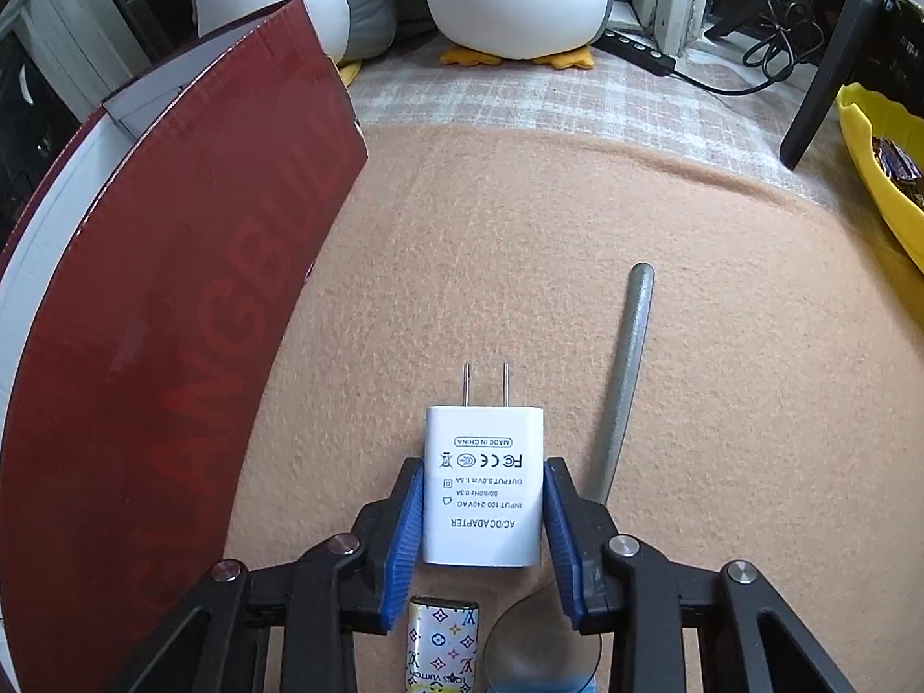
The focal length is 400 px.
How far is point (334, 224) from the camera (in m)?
0.17
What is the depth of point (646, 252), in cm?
15.3
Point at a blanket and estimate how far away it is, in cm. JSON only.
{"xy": [740, 434], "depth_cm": 12.4}
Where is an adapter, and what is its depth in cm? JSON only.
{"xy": [483, 486], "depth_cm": 10.8}
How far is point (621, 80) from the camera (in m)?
0.20
